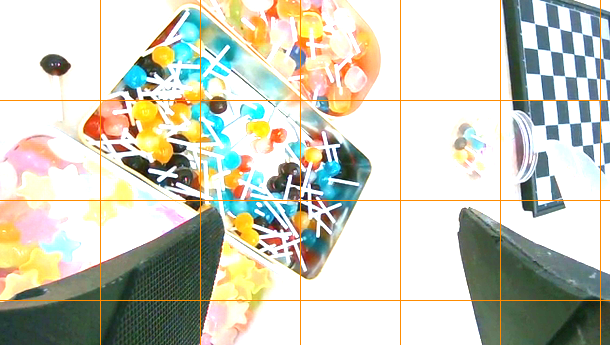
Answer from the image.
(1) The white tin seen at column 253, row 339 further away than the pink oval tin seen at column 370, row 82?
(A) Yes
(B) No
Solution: B
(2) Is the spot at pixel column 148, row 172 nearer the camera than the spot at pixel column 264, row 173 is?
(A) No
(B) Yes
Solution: B
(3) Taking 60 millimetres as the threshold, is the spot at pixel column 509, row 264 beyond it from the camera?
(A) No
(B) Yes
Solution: B
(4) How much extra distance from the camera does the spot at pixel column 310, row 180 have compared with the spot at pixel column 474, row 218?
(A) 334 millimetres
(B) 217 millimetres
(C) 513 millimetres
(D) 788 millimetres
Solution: B
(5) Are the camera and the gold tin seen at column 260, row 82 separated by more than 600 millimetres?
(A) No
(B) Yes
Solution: A
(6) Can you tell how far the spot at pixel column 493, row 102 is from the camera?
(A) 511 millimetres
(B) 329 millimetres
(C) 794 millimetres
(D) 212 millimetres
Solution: A
